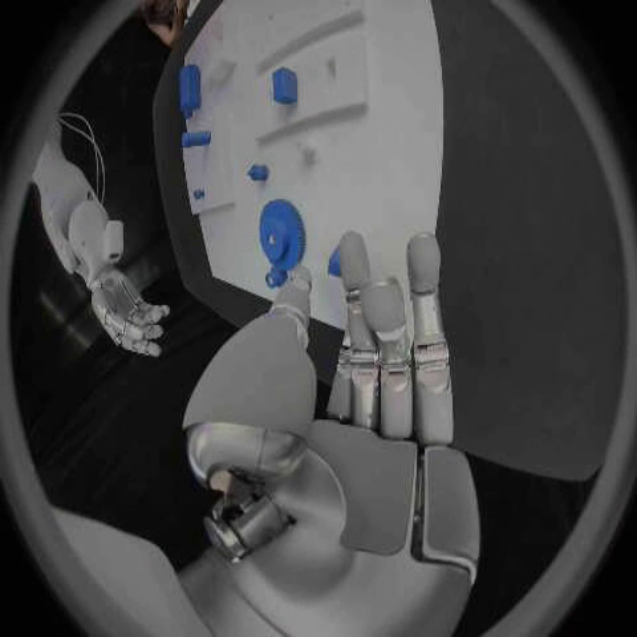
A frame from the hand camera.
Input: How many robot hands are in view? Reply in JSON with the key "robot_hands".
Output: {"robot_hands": 2}
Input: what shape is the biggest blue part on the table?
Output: It's round, with small teeth around its edge.
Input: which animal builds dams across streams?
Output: The beaver
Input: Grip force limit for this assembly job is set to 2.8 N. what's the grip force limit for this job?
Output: 2.8 N
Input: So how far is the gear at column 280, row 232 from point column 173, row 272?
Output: 47.8 inches
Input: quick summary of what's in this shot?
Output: A pale robot hand reaches over a white work surface with blue parts scattered on it, and another robot hand is off to the left.
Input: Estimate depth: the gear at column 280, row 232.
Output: 6.5 inches
